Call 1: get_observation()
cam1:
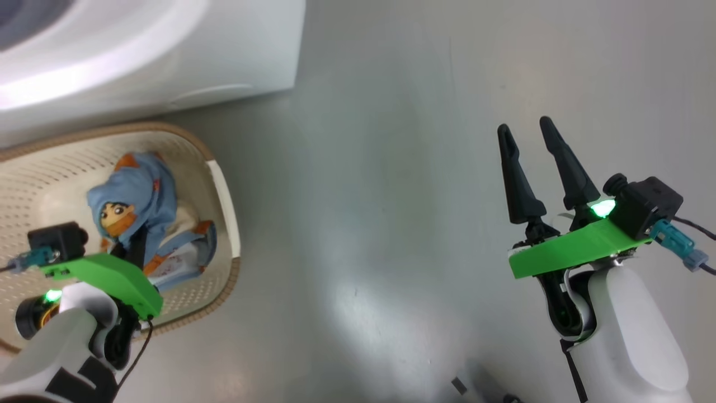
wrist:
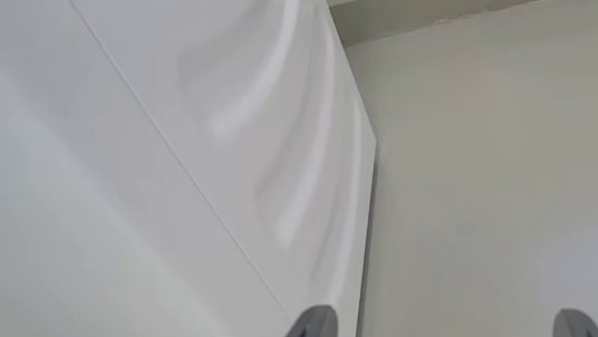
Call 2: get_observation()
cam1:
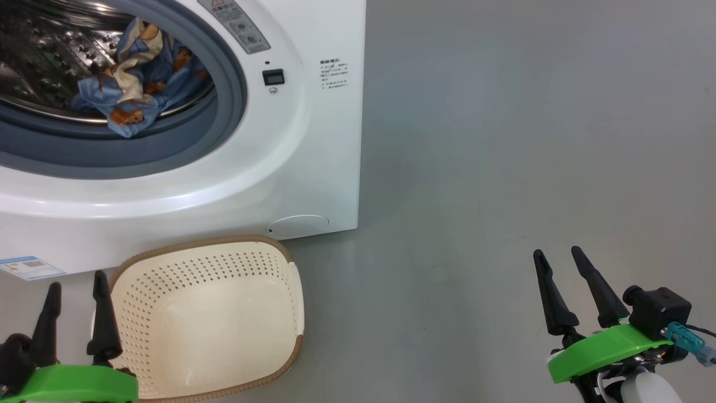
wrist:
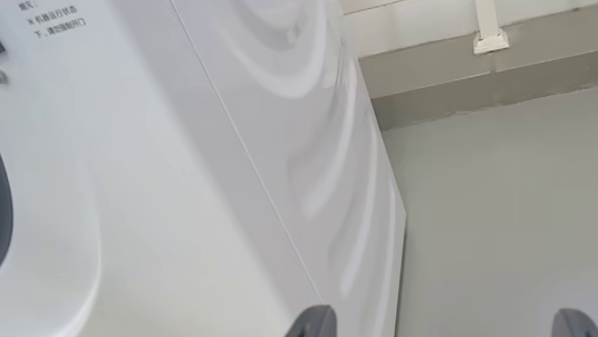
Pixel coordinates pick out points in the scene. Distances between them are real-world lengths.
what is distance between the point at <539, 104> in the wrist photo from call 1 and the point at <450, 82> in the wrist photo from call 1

0.141 m

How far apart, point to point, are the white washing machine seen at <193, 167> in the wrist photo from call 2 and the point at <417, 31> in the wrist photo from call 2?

0.830 m

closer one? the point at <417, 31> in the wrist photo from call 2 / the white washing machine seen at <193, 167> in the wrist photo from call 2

the white washing machine seen at <193, 167> in the wrist photo from call 2

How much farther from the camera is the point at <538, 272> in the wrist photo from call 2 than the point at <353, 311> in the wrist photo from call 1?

0.125 m

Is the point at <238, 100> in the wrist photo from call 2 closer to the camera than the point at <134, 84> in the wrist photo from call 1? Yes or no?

no

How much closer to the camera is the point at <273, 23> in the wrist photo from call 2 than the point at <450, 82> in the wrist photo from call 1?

0.279 m

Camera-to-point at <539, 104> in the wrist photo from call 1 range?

0.614 m

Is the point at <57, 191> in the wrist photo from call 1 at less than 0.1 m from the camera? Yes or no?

no

